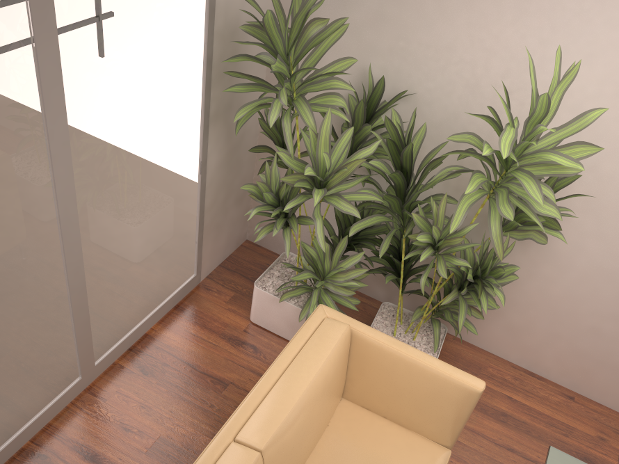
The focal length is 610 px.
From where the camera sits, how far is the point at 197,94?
317 cm

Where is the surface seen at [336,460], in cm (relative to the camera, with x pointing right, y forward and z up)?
(12, 271, -103)

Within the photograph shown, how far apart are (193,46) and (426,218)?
1363mm

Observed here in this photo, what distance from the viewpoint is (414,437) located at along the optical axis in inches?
113

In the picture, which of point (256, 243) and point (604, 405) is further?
point (256, 243)

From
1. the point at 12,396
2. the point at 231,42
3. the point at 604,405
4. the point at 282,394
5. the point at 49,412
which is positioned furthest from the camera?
the point at 604,405

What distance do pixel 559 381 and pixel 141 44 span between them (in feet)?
10.2

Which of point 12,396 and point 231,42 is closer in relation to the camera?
point 12,396

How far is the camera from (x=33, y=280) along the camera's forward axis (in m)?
2.57

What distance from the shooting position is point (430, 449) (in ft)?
9.29

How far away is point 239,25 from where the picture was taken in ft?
10.8

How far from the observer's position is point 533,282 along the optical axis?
11.8ft

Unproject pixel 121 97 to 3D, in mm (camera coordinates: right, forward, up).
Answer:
(-789, 2642, 563)

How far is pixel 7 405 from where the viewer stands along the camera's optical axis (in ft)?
8.97

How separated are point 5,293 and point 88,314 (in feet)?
1.99

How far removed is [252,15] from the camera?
9.40 feet

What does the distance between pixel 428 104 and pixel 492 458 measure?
6.53ft

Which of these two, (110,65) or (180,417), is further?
(180,417)

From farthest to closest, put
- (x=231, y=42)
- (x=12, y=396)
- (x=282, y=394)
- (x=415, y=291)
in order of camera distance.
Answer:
(x=415, y=291)
(x=231, y=42)
(x=12, y=396)
(x=282, y=394)

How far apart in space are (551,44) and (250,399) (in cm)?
214

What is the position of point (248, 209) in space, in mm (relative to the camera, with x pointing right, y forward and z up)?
(-427, 4343, 154)

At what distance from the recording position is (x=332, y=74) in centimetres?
279

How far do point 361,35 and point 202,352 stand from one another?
200cm
